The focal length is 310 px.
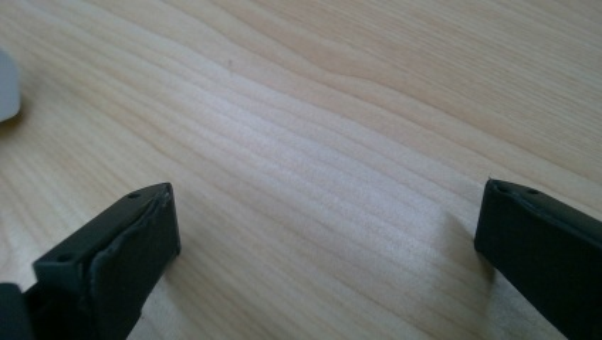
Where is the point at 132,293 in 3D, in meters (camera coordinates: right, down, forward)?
(-0.034, 0.026, 0.063)

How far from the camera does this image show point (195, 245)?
9.6 cm

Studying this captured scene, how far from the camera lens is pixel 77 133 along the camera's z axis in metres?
0.114

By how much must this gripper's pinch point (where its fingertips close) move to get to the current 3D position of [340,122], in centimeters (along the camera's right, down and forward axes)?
(0.6, -2.4, 0.4)

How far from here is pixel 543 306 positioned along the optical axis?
0.066 m

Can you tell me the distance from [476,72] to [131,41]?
149 mm

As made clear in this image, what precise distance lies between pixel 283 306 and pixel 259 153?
5.1 cm

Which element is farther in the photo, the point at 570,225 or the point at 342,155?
the point at 342,155

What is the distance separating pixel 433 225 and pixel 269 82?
81 millimetres

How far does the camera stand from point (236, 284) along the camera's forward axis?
0.091 m

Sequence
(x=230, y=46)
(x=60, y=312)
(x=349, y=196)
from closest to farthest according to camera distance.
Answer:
1. (x=60, y=312)
2. (x=349, y=196)
3. (x=230, y=46)

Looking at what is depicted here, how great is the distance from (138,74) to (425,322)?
5.42 inches

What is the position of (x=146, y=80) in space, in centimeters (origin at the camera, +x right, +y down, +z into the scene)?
(-6.3, -3.7, 12.5)

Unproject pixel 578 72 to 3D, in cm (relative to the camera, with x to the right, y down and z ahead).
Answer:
(11.7, -4.1, 12.9)

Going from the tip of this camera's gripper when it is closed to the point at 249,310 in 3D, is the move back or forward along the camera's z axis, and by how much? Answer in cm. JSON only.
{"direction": "back", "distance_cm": 2.5}

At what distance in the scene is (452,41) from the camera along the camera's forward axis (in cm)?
13.6

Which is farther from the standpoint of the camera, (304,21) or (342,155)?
(304,21)

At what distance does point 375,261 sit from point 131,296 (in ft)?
0.215

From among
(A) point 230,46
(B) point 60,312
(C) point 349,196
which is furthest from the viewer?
(A) point 230,46

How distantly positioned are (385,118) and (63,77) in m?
0.132

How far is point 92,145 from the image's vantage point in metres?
0.111

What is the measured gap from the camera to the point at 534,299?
0.068m

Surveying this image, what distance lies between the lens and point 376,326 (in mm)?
86

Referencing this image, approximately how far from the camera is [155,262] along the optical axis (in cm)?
7.1

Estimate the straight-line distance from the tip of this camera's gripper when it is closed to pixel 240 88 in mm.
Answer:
52

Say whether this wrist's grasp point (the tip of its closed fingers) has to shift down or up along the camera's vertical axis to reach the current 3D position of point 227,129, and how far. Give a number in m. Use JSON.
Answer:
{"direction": "up", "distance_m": 0.022}

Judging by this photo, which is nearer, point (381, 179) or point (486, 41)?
point (381, 179)
